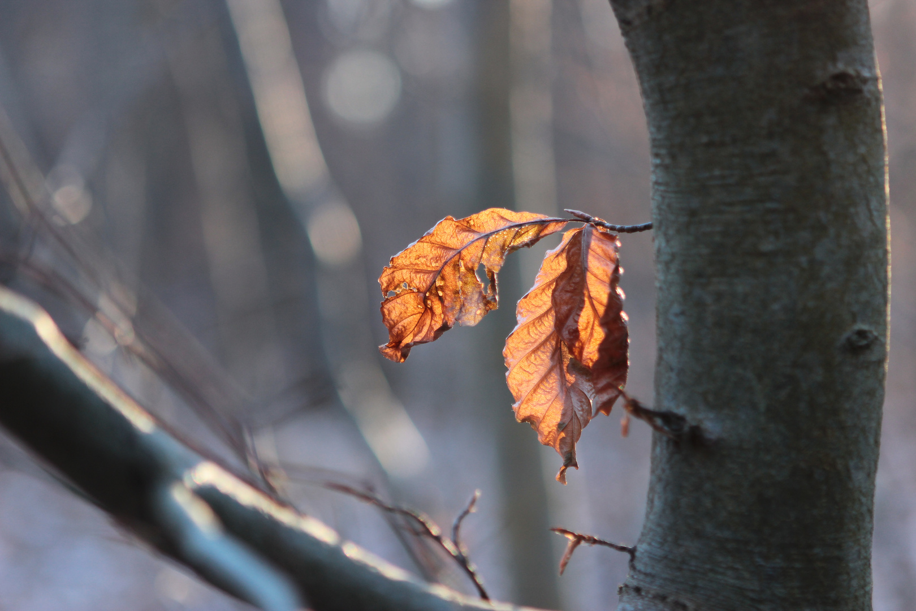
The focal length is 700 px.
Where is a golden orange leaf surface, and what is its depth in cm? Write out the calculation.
Location: (569, 341)
Opposite edges: (558, 480), (589, 226)
Span in the image = sqrt((589 - 558)**2 + (480 - 226)**2) = 256 px
Actual span ~ 7.3 cm
Depth = focal length * actual span / span in the image = 700 * 7.3 / 256 = 20.0 cm
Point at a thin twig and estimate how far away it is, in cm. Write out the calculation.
Location: (428, 529)
Opposite edges: (327, 482), (488, 596)
Span in the image = sqrt((488 - 327)**2 + (596 - 482)**2) = 197 px
Actual span ~ 5.9 cm
Depth = focal length * actual span / span in the image = 700 * 5.9 / 197 = 21.0 cm
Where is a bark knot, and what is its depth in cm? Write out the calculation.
Location: (838, 88)
Opposite edges: (805, 96), (868, 80)
Span in the image = sqrt((868 - 805)**2 + (96 - 80)**2) = 65 px
Actual span ~ 1.5 cm
Depth = focal length * actual span / span in the image = 700 * 1.5 / 65 = 16.2 cm
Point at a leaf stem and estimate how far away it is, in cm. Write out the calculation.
Location: (608, 224)
Opposite edges: (564, 211), (648, 230)
Span in the image = sqrt((648 - 564)**2 + (230 - 211)**2) = 86 px
Actual span ~ 2.4 cm
Depth = focal length * actual span / span in the image = 700 * 2.4 / 86 = 19.5 cm
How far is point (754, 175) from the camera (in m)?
0.170
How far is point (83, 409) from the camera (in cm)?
17.0
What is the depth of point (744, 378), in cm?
17.6
